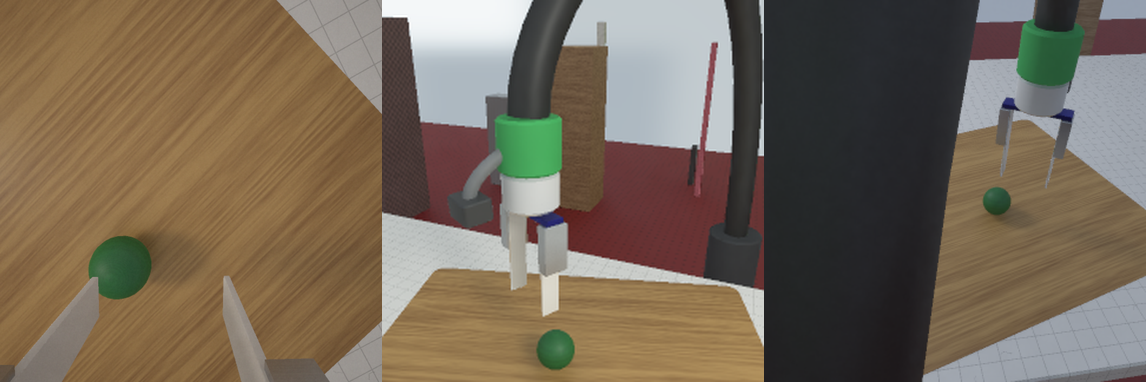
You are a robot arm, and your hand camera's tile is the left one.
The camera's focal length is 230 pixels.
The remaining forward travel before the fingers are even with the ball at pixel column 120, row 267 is 3 cm.
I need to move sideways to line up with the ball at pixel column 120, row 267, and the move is 3 cm to the left.
